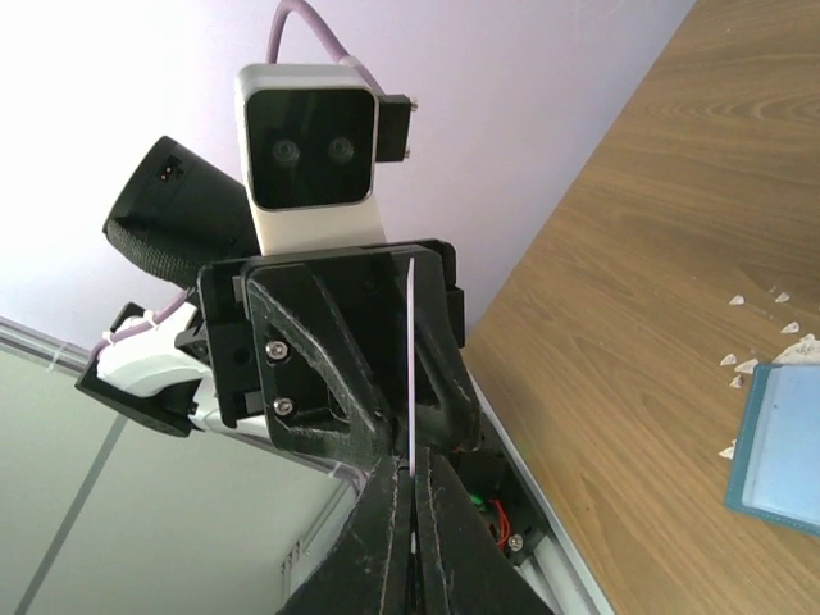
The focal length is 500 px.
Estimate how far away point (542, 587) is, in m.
0.436
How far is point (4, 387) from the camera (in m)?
0.749
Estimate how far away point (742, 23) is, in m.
0.546
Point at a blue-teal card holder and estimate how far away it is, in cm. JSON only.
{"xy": [775, 467], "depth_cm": 31.4}
